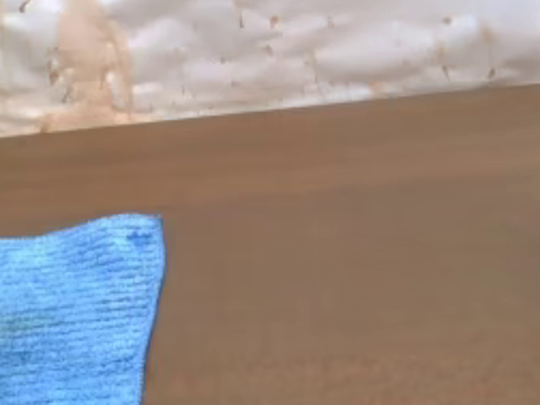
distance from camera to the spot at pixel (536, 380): 328 mm.
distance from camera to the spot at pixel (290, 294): 391 mm.
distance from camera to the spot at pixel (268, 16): 580 mm.
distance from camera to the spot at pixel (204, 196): 492 mm.
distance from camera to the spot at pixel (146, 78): 597 mm.
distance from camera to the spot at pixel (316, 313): 377 mm.
